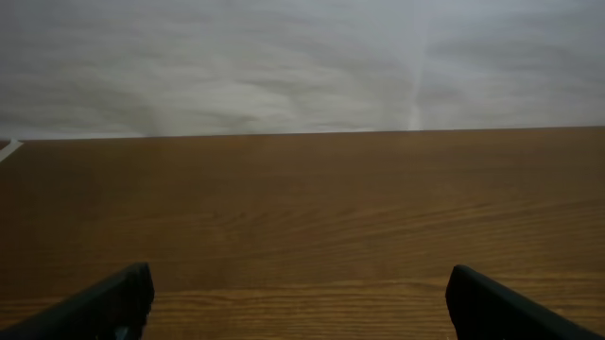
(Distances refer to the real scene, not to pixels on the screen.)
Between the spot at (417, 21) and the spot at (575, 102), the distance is 39.7 cm.
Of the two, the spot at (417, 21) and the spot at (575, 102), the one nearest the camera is the spot at (417, 21).
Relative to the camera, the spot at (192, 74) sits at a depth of 58.1 cm.
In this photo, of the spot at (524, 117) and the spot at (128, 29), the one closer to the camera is the spot at (128, 29).
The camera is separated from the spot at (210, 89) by 59.7 cm.
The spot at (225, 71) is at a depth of 58.2 cm.
